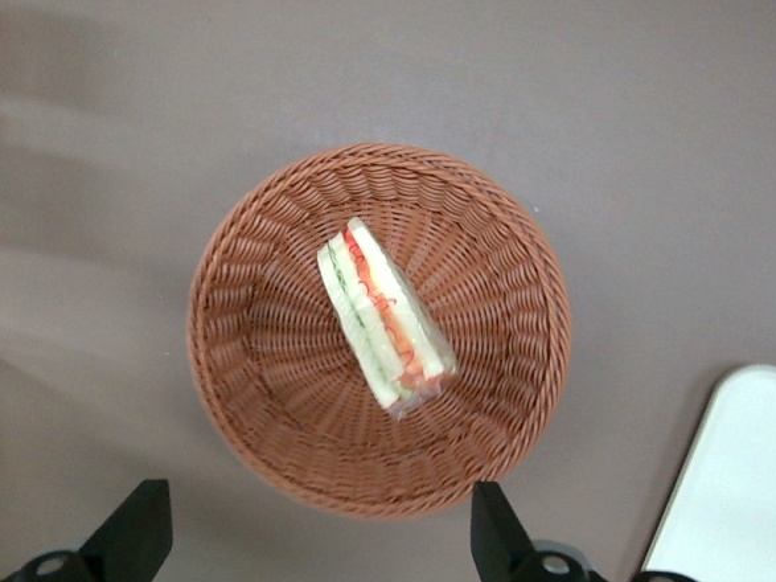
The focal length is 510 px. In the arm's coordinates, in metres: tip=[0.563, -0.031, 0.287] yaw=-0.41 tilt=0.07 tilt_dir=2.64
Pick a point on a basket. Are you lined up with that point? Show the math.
Basket: pixel (284, 390)
Spot straight below the gripper: (362, 362)
Gap right in the image ≈ -0.076 m
Gap up in the image ≈ -0.051 m
Image right, in the arm's axes = (cos(yaw), sin(yaw)) = (cos(-0.41), sin(-0.41)) = (0.917, -0.399)
Image up, in the arm's axes = (-sin(yaw), cos(yaw)) = (0.399, 0.917)
Move = gap right × image right + gap up × image up = -0.076 × (0.917, -0.399) + (-0.051) × (0.399, 0.917) = (-0.090, -0.016) m
Target = tip + move = (0.563, -0.031) + (-0.090, -0.016) = (0.473, -0.047) m
Distance to move = √((-0.090)² + (-0.016)²) = 0.091 m
Lined up (within 0.02 m)? 0.091 ≥ 0.02, so no
